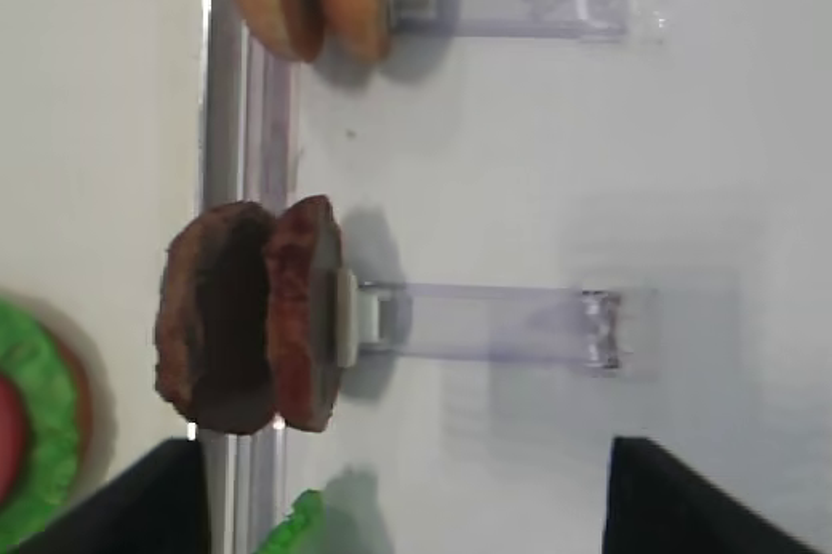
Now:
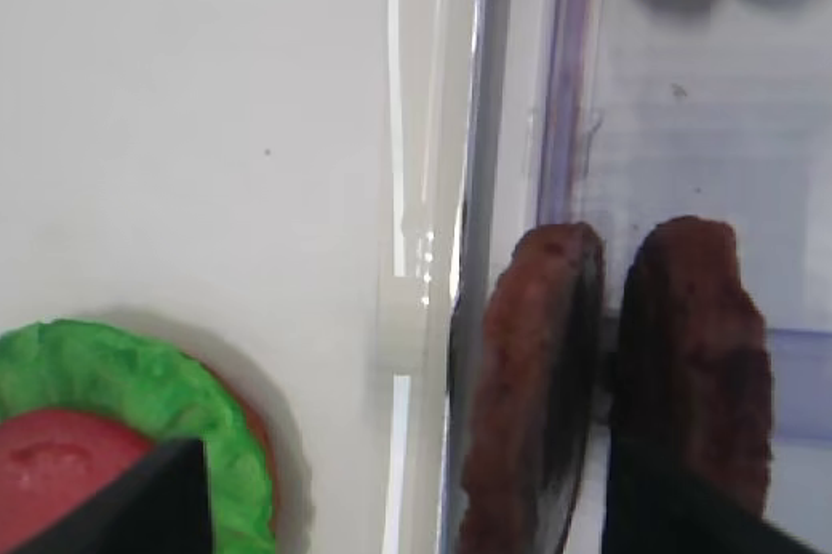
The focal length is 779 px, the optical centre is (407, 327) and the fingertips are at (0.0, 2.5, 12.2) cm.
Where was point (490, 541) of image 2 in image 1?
[168, 372]
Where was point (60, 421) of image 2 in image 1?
out of view
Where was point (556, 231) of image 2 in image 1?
[223, 204]
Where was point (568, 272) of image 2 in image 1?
[223, 223]
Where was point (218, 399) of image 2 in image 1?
[38, 337]
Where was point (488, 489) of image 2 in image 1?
[163, 337]
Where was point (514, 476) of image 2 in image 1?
[176, 328]
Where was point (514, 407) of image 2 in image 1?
[174, 286]
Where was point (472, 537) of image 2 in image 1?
[161, 372]
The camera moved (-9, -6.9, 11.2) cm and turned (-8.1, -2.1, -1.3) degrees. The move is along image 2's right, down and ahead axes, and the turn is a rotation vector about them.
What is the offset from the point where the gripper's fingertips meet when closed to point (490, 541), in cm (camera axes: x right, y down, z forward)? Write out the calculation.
Match in image 1: (168, 372)
Lens distortion: small
Corrected for the turn = (168, 372) rotated by (8.1, 2.1, 1.3) degrees = (199, 257)
Disparity in x = 199 − 490 = -291 px
Pixels from centre = 199 − 407 = -208 px
Depth = (focal length × move right − pixels from centre × move ahead) / disparity = (779 × (-9) − (-208) × 11.2) / (-291) = (-7011 − (-2329.6)) / (-291) = -4681.4 / (-291) = 16.1 cm
Right of the camera = (x − centre x) × depth / focal length = (490 − 407) × 16.1 / 779 = 1.7 cm
Down from the camera = (y − centre y) × depth / focal length = (541 − 327) × 16.1 / 779 = 4.4 cm
From the fingertips = (right, down, depth) − fingertips = (1.7, 4.4, 16.1) − (0.0, 2.5, 12.2) = (1.7, 1.9, 3.9) cm
Between the fingers? no
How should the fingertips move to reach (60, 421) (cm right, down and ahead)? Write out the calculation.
Match in image 1: out of view, so can't triangulate
Depth ≈ 22.7 cm
Right of the camera = (x − centre x) × depth / focal length = (60 − 407) × 22.7 / 779 = -10.1 cm
Down from the camera = (y − centre y) × depth / focal length = (421 − 327) × 22.7 / 779 = 2.7 cm
From the fingertips = (right, down, depth) − fingertips = (-10.1, 2.7, 22.7) − (0.0, 2.5, 12.2) = (-10.1, 0.2, 10.5) cm
Between the fingers? no
